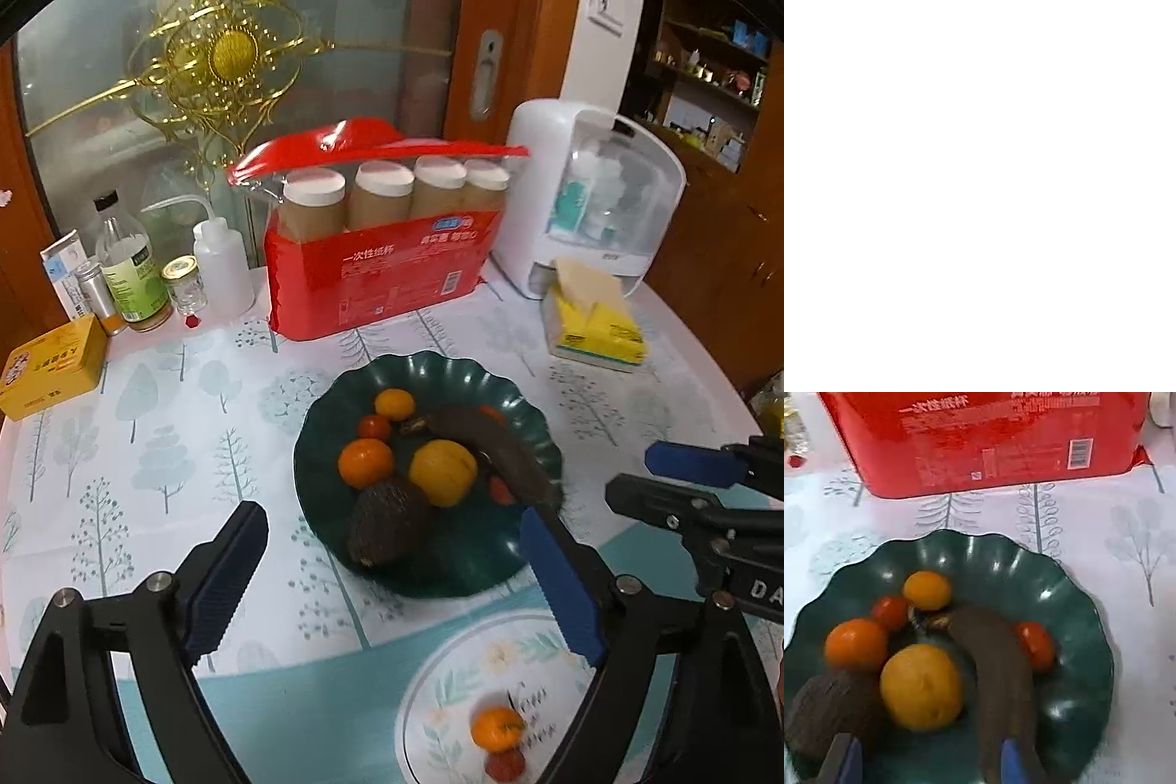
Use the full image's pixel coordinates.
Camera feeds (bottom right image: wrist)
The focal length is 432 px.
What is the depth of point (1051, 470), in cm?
38.2
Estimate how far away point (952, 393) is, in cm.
29.7
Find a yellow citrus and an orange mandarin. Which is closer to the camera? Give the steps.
Yellow citrus: pixel (921, 685), depth: about 25.7 cm
Orange mandarin: pixel (856, 645), depth: about 29.8 cm
Comparison: 25.7 < 29.8
Closer to the camera: yellow citrus
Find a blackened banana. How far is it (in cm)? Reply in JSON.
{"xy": [995, 670], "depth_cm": 25.4}
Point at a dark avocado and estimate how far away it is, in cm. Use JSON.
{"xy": [829, 708], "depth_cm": 25.8}
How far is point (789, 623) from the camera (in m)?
0.371
